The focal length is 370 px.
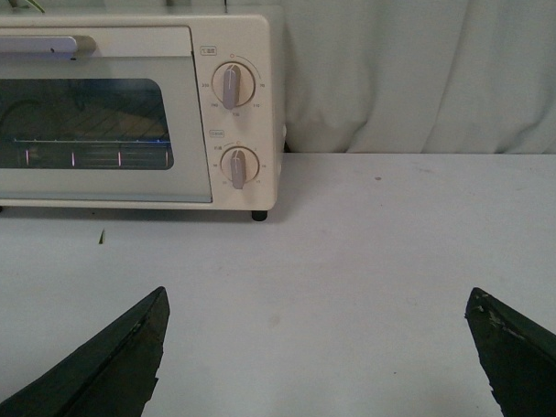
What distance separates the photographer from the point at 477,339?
93 mm

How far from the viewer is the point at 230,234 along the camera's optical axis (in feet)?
1.25

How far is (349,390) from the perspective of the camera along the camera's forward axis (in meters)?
0.23

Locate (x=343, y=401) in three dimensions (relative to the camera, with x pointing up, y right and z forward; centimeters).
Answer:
(-12.3, 4.1, 22.7)

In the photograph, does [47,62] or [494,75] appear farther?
[494,75]

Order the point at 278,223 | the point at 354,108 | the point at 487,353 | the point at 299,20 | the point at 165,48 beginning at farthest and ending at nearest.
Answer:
1. the point at 354,108
2. the point at 299,20
3. the point at 278,223
4. the point at 165,48
5. the point at 487,353

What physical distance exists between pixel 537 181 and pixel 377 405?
1.368 ft

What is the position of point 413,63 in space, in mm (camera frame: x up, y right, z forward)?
(190, 177, 477)

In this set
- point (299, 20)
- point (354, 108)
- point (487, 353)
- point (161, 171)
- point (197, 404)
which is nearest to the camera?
point (487, 353)

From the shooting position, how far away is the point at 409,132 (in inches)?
21.10

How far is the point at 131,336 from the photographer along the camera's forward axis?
0.08m

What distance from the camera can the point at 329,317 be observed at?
0.29 meters

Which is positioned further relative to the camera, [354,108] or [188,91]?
[354,108]

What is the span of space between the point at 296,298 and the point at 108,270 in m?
0.17

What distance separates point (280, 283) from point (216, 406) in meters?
0.12

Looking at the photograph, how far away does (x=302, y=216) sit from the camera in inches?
16.24

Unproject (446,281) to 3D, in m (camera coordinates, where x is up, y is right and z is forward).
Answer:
(-0.065, 0.151, 0.323)

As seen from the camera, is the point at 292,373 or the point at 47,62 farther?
the point at 47,62

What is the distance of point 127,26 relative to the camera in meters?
0.29

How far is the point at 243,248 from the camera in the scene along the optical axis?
0.36 metres

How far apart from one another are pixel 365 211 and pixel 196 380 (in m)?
0.26

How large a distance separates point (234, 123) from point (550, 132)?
489 millimetres

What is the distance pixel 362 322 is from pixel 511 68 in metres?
0.42
